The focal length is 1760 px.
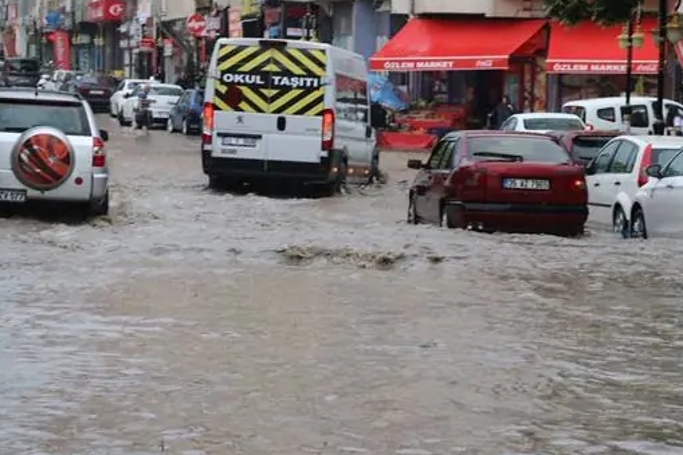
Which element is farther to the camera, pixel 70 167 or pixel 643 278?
pixel 70 167

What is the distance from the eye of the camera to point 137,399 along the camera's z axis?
32.9 ft

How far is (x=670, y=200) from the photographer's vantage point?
65.9 ft

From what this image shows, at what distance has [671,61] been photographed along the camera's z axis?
4788 centimetres

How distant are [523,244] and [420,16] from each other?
1278 inches

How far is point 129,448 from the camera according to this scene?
8.64m

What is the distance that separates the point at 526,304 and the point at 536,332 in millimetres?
1691

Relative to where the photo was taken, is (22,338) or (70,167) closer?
(22,338)

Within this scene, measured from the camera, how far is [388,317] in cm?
1384

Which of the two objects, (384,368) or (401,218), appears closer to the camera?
(384,368)

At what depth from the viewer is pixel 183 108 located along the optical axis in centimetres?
5380

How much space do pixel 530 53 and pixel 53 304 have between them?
35098 millimetres

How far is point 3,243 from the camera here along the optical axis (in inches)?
742

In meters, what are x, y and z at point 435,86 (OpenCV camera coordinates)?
(2.81, -4.21, 52.58)

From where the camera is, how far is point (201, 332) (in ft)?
42.2

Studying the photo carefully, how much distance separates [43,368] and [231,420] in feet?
6.90

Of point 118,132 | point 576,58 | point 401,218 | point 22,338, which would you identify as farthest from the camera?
point 118,132

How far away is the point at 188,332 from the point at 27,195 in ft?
28.5

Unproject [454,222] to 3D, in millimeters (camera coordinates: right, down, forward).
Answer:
(1324, -63, 20688)

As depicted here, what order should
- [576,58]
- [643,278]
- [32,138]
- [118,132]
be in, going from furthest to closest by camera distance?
[118,132] → [576,58] → [32,138] → [643,278]

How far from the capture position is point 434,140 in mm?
48589

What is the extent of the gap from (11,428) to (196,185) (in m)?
21.5

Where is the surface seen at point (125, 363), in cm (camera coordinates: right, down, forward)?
(-138, 87, 1134)
